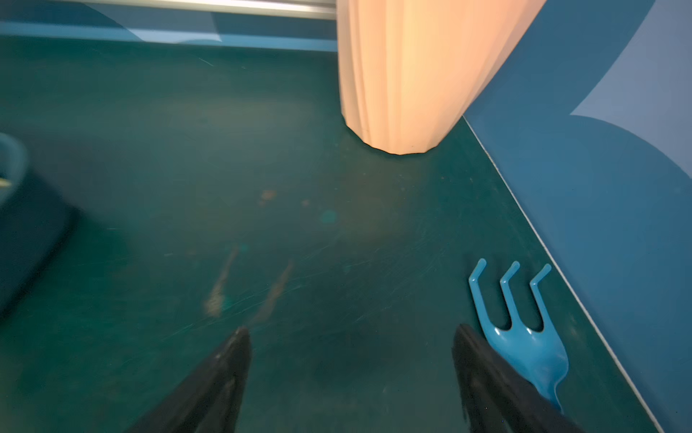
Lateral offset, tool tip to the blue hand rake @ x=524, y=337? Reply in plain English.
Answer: The arm's lateral step to align the jaws with the blue hand rake @ x=524, y=337 is 15.8 cm to the right.
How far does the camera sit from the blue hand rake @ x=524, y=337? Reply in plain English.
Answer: The estimated depth of the blue hand rake @ x=524, y=337 from the camera is 22.0 cm.
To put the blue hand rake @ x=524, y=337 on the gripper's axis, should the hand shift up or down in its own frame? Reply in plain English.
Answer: For pointing at the blue hand rake @ x=524, y=337, the required vertical shift in gripper coordinates is down.
